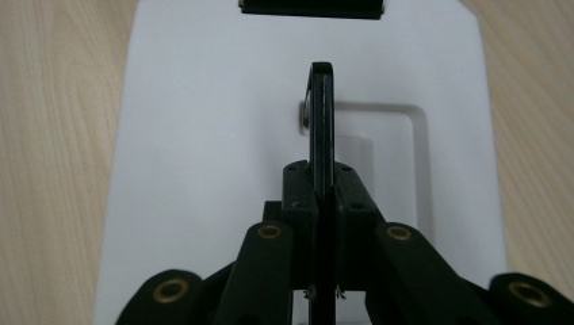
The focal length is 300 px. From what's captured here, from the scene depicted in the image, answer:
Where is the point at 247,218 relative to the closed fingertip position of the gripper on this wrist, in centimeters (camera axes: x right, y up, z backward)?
(-2.5, -1.6, -0.7)

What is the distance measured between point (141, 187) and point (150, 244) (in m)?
0.02

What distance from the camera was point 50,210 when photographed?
16.7cm

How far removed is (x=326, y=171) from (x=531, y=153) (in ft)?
0.61

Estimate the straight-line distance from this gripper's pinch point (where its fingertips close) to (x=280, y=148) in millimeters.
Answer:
25

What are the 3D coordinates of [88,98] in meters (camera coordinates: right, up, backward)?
(-0.123, 0.040, -0.181)

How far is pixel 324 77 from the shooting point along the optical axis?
9.1 centimetres

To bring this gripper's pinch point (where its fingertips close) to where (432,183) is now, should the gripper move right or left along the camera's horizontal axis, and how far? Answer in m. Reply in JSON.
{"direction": "right", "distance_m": 0.057}

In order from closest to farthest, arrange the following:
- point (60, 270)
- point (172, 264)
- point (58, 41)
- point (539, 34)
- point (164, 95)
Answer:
point (172, 264) < point (164, 95) < point (60, 270) < point (58, 41) < point (539, 34)

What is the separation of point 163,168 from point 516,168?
21.4cm

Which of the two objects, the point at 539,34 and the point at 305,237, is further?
the point at 539,34

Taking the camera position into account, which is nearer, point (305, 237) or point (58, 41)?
point (305, 237)

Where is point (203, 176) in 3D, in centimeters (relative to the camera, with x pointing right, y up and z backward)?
(-3.5, -0.6, -12.4)

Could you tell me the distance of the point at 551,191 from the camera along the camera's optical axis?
0.623 ft

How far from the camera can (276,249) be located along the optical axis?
0.07 m

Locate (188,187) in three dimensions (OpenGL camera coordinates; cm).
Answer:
(-4.0, -1.0, -12.2)

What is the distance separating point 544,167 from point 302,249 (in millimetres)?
204

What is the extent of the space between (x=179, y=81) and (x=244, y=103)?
0.03 m

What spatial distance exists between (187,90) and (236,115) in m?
0.03

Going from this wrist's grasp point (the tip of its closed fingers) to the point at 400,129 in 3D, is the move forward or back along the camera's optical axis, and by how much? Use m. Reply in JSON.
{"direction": "forward", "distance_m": 0.031}

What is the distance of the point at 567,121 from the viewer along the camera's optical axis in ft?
0.66

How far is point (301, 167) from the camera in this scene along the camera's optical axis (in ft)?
0.32

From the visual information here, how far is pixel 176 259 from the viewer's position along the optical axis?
110mm

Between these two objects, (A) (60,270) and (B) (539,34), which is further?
(B) (539,34)

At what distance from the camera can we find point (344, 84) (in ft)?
0.48

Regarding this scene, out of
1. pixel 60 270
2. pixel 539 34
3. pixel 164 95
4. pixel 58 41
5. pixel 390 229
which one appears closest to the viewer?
pixel 390 229

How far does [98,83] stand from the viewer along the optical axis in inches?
7.23
